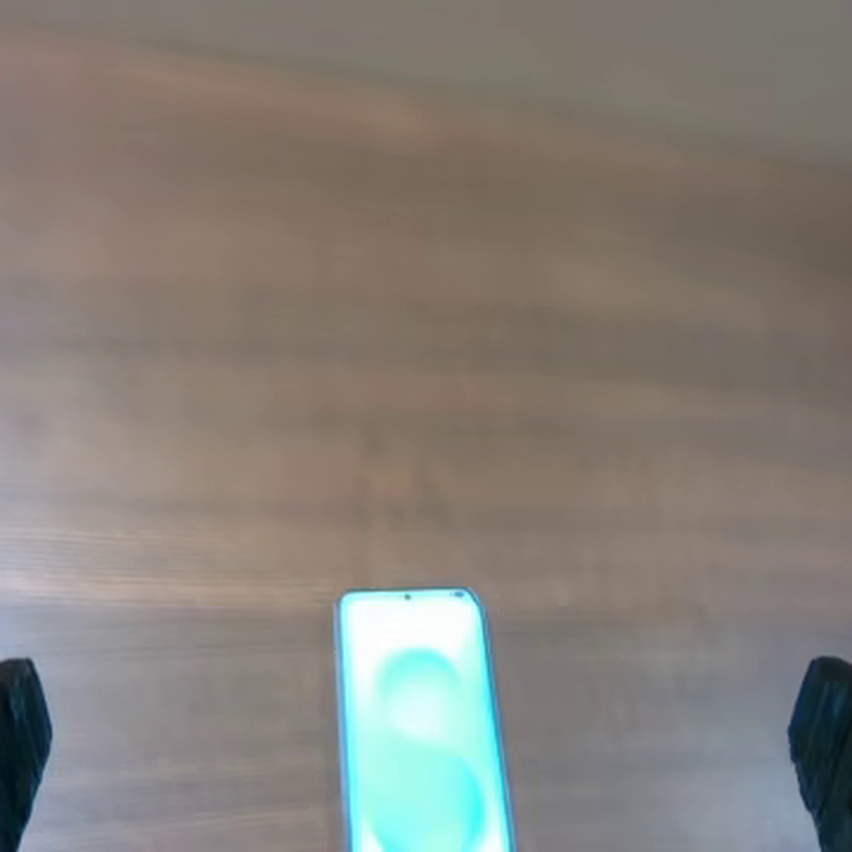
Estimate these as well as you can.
- How much up or down, in tool terms, separates the jaws' aim from the phone, in cm? Use signs: + is down.
= +20.4
- Robot self-check: advance 40 centimeters in gripper direction; still short of the phone?
= No.
